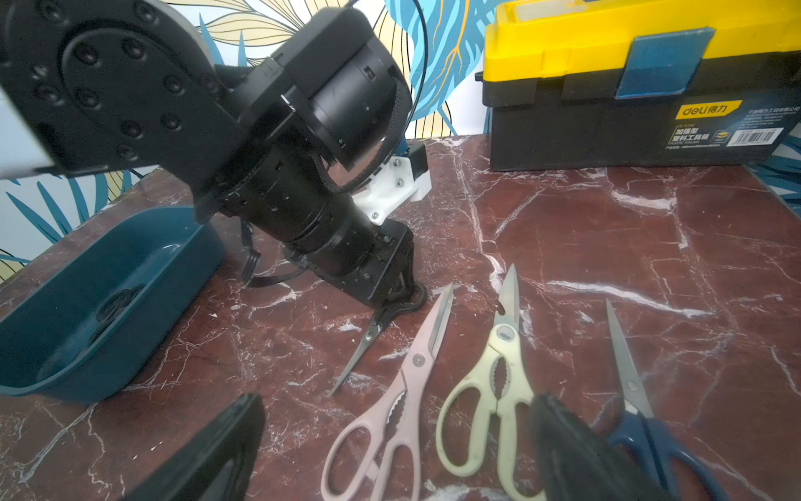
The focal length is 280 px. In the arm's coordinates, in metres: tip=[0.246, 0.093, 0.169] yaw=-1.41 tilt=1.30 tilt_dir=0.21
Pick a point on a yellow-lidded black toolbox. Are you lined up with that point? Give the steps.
Yellow-lidded black toolbox: at (618, 82)
Going straight down, the gripper lands at: (432, 497)
Error right in the picture ≈ 0.251 m
Error up in the picture ≈ 0.318 m
Picture right, in the arm's axes = (cos(yaw), sin(yaw)) = (cos(-1.41), sin(-1.41)) = (0.160, -0.987)
Picture up, in the arm's axes = (-sin(yaw), cos(yaw)) = (0.987, 0.160)
Move = error right · picture right + error up · picture up = 0.251 · (0.160, -0.987) + 0.318 · (0.987, 0.160) = (0.354, -0.197) m
New position = tip + move = (0.246, 0.093) + (0.354, -0.197) = (0.600, -0.104) m
Distance to move = √(0.354² + (-0.197)²) = 0.405 m
Lined up (within 0.02 m)? 0.405 ≥ 0.02, so no
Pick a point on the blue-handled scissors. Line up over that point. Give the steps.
Blue-handled scissors: at (641, 432)
Going straight down, the gripper lands at: (432, 497)
Error right in the picture ≈ 0.150 m
Error up in the picture ≈ 0.029 m
Picture right, in the arm's axes = (cos(yaw), sin(yaw)) = (cos(-1.41), sin(-1.41)) = (0.160, -0.987)
Picture up, in the arm's axes = (-sin(yaw), cos(yaw)) = (0.987, 0.160)
Move = error right · picture right + error up · picture up = 0.150 · (0.160, -0.987) + 0.029 · (0.987, 0.160) = (0.053, -0.143) m
New position = tip + move = (0.246, 0.093) + (0.053, -0.143) = (0.299, -0.050) m
Distance to move = √(0.053² + (-0.143)²) = 0.153 m
Lined up before the move (within 0.02 m)? 0.153 ≥ 0.02, so no
